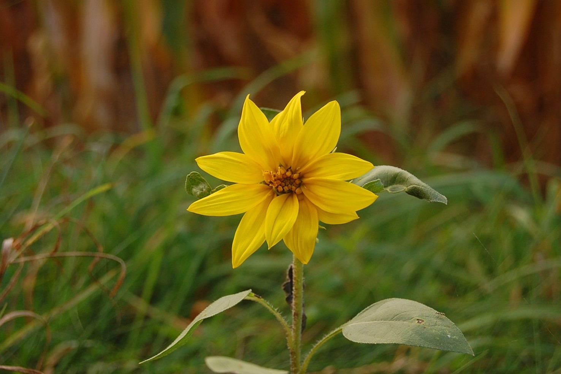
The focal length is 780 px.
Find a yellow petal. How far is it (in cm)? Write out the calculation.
Position in the image: (232, 200)
Edge pixels: (187, 209), (271, 190)
Size in pixels = sqrt((271 - 187)^2 + (209 - 190)^2) = 86 px
Physical size: about 3.8 cm
Distance = focal length * physical size / size in pixels = 780 * 3.8 / 86 = 34.5 cm
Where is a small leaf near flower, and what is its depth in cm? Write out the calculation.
Position in the image: (398, 184)
Edge pixels: (355, 178), (445, 196)
Size in pixels = sqrt((445 - 355)^2 + (196 - 178)^2) = 92 px
Physical size: about 4.0 cm
Distance = focal length * physical size / size in pixels = 780 * 4.0 / 92 = 33.9 cm
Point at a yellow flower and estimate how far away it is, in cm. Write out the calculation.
Position in the image: (285, 180)
Edge pixels: (195, 212), (340, 128)
Size in pixels = sqrt((340 - 195)^2 + (212 - 128)^2) = 168 px
Physical size: about 7.4 cm
Distance = focal length * physical size / size in pixels = 780 * 7.4 / 168 = 34.4 cm
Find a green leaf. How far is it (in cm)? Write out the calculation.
Position in the image: (405, 327)
Edge pixels: (345, 323), (463, 335)
Size in pixels = sqrt((463 - 345)^2 + (335 - 323)^2) = 119 px
Physical size: about 5.0 cm
Distance = focal length * physical size / size in pixels = 780 * 5.0 / 119 = 32.8 cm
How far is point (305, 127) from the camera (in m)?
0.342
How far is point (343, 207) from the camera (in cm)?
33.1
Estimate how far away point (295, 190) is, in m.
0.349
